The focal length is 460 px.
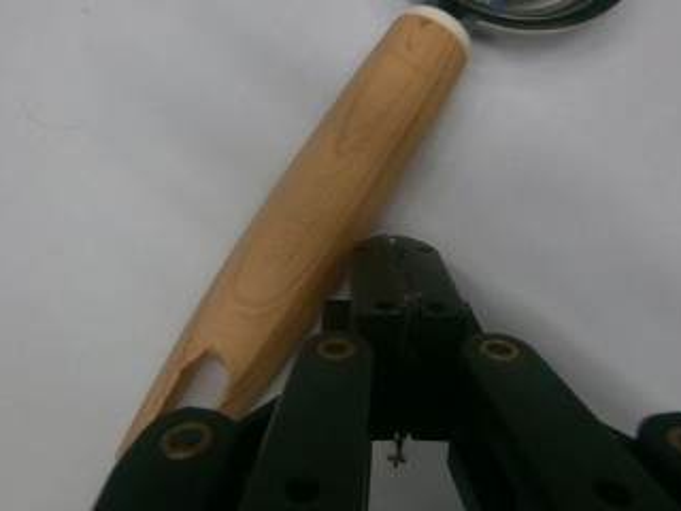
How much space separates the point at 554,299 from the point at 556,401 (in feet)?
0.215

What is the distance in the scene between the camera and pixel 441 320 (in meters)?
0.075

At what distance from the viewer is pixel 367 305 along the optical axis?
0.077 m

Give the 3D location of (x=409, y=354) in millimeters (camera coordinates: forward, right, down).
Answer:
(77, 11, 16)

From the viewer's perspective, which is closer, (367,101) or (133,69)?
(367,101)

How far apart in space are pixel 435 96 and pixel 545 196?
0.043 m

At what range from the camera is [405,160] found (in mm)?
111

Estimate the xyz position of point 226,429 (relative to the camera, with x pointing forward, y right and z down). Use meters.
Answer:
(0.056, -0.014, 0.021)

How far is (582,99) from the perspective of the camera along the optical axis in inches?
5.22

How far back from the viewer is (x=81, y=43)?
12.8cm

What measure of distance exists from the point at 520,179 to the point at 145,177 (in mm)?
100

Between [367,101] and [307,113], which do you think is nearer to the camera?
[367,101]

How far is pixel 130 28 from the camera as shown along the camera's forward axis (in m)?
0.130

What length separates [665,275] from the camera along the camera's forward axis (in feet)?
0.404

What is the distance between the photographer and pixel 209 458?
52mm

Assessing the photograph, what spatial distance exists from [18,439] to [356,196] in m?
0.096

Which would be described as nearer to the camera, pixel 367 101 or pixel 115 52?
pixel 367 101

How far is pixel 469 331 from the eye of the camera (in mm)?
79

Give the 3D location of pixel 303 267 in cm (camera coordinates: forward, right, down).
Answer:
(10.4, -0.8, 0.3)

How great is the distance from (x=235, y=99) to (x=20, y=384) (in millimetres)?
89

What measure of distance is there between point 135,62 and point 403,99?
0.251 ft
